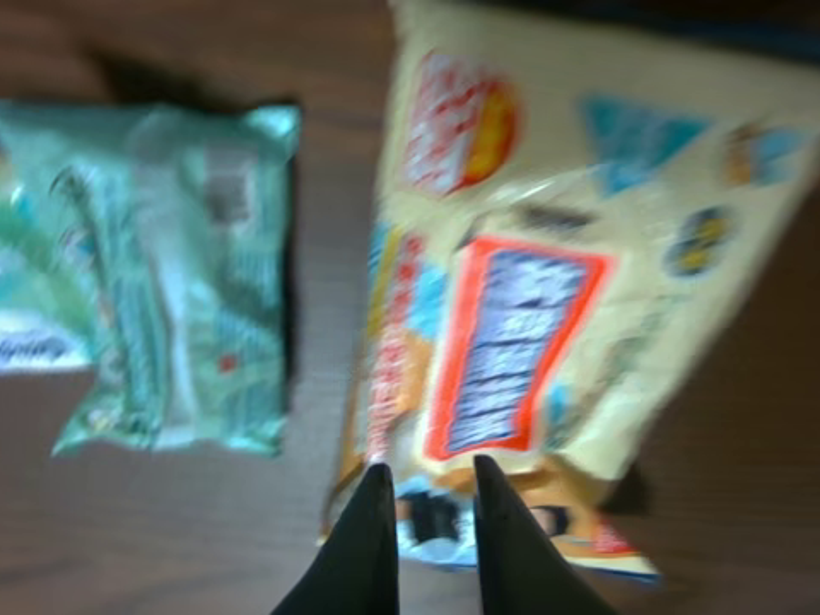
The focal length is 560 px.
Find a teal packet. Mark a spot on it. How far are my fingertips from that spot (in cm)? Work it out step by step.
Where the fingertips would meet: pixel (415, 508), depth ≈ 9.5 cm
Teal packet: pixel (169, 176), depth ≈ 15.9 cm
Forward = object depth - fingertip depth = 15.9 - 9.5 = 6.4 cm
Right of the fingertips ≈ -7.1 cm
Down from the fingertips ≈ -7.2 cm
Total distance = √(forward² + right² + down²) = √(6.4² + (-7.1)² + (-7.2)²) = 12.0 cm
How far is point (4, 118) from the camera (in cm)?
14.9
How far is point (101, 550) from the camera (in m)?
0.247
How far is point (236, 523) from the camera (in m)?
0.242
